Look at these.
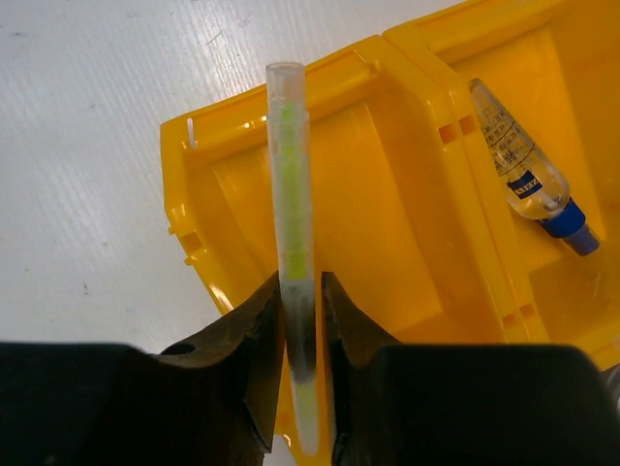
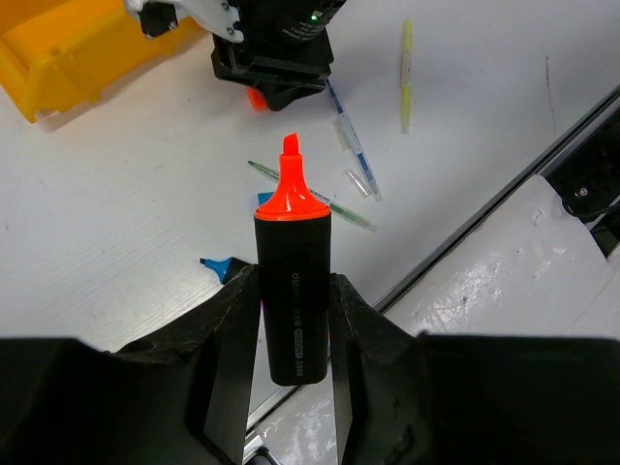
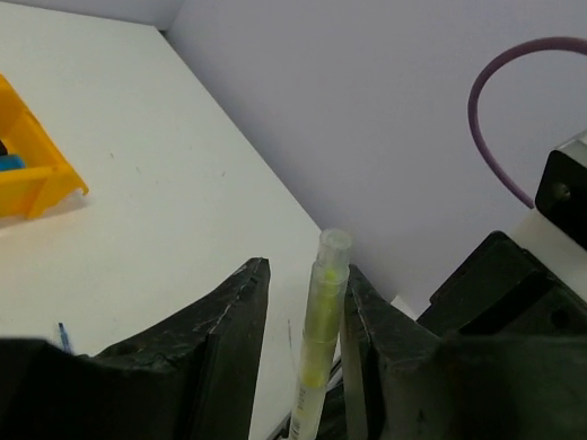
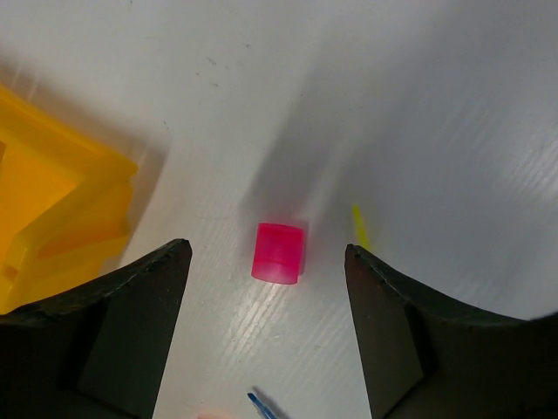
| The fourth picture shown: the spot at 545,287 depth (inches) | 6.8 |
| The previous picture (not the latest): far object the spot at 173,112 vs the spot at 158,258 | spot at 173,112 |
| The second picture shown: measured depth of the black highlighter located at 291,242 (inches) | 5.1 |
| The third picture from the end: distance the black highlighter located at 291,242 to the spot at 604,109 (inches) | 20.6 |
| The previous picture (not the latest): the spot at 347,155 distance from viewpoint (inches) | 30.8 |
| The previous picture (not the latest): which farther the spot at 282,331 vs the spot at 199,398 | spot at 282,331 |
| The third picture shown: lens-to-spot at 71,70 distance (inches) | 25.8 |
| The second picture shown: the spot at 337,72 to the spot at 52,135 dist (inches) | 11.7 |
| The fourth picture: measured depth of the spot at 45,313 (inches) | 2.8 |
